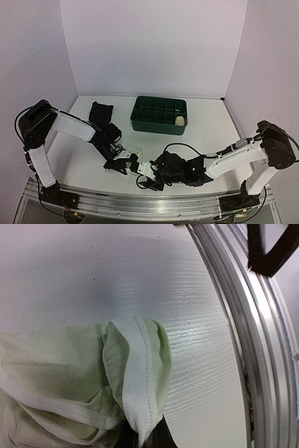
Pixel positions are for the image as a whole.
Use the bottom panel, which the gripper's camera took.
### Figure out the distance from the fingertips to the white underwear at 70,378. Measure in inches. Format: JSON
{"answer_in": 2.1}

